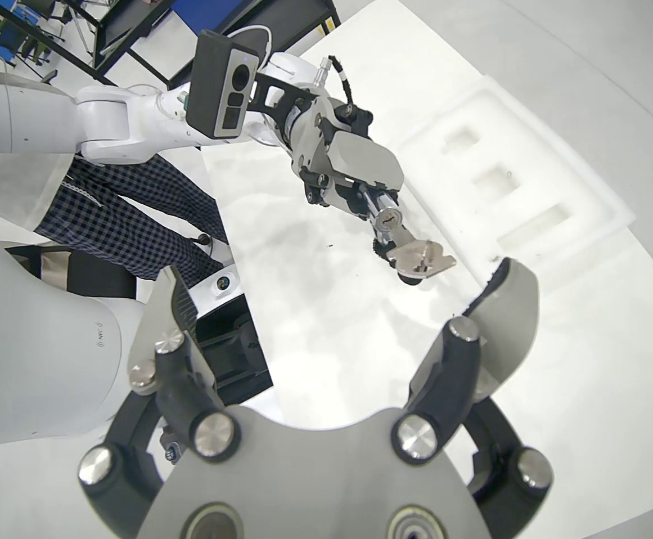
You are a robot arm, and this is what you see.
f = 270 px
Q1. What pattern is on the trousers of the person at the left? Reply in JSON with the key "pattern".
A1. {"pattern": "checked"}

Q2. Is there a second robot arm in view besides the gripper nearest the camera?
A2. Yes, another robot arm reaches in over the table from the upper left.

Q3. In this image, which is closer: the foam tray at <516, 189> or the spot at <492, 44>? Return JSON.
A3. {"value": "foam tray at <516, 189>"}

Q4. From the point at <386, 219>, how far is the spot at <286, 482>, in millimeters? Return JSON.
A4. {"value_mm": 154}

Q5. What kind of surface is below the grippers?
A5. It is a plain white tabletop.

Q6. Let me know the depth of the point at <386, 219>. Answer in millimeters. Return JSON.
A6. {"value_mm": 179}

